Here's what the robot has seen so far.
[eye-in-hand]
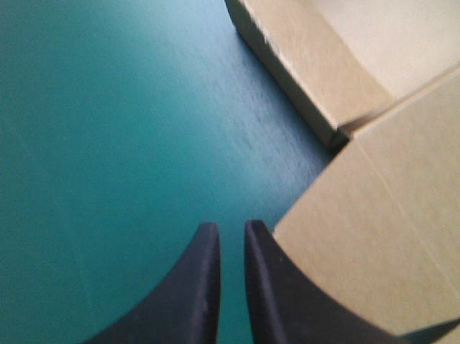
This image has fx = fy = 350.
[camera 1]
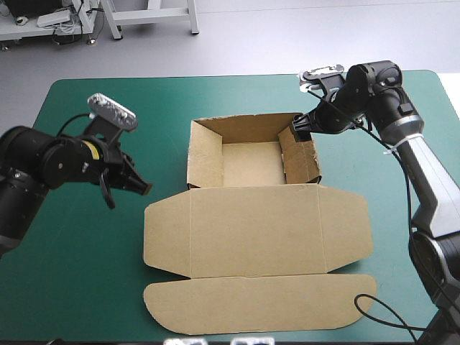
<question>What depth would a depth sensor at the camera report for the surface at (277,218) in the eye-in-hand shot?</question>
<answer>354 millimeters or so.</answer>
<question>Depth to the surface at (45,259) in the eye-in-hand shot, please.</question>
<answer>Close to 401 millimeters.</answer>
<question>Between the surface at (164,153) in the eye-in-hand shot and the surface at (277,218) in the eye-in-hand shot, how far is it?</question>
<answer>About 142 millimeters apart.</answer>
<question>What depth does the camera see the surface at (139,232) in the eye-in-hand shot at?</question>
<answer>It's about 381 millimeters away.</answer>
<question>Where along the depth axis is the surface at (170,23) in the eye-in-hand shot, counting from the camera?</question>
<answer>The surface at (170,23) in the eye-in-hand shot sits about 429 millimeters away.</answer>
